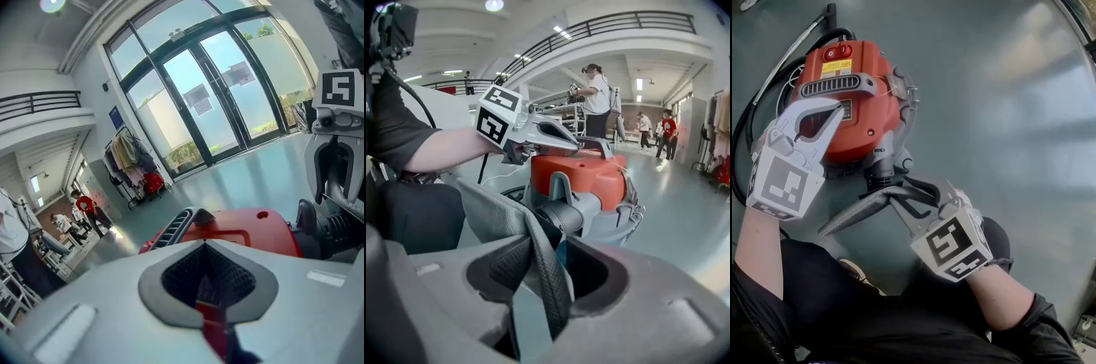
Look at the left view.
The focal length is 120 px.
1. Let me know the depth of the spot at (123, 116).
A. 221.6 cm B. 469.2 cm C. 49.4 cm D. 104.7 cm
A.
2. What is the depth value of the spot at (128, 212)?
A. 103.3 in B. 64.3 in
A.
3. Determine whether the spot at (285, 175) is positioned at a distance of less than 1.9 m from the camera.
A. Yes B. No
A.
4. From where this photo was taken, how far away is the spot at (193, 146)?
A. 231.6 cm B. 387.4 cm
A.
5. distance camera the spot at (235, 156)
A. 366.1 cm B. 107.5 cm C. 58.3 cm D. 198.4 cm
D.
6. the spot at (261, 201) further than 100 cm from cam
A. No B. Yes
A.
